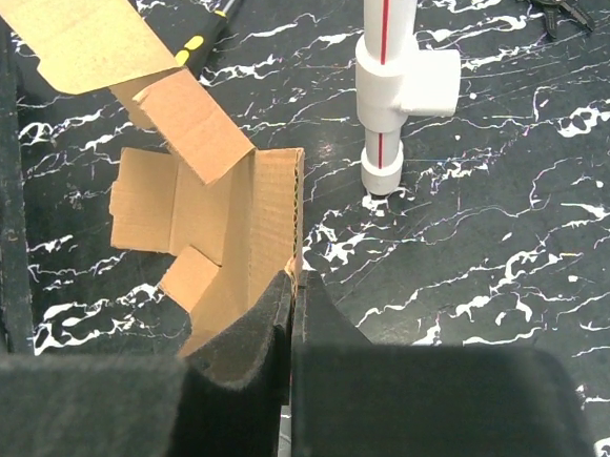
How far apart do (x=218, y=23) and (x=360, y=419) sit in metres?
0.51

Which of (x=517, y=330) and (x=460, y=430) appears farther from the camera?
(x=517, y=330)

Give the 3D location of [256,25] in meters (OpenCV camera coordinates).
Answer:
(-0.053, -0.220, 0.494)

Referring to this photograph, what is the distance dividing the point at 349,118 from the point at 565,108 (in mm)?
199

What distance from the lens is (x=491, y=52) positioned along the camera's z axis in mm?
442

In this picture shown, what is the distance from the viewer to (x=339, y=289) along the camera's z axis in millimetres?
379

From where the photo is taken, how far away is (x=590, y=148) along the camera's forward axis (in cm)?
39.3

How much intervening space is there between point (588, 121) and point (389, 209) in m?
0.20

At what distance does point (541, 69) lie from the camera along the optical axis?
42.8 centimetres

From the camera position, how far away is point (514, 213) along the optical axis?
0.38m

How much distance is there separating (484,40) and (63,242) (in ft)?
1.49

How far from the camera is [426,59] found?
0.25 m

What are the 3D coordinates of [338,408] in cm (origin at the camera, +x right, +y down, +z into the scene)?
(0.2, 1.2, 3.1)

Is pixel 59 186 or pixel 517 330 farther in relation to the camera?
pixel 59 186

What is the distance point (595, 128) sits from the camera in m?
0.40

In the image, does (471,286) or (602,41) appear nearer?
(471,286)

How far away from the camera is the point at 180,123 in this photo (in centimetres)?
20.5
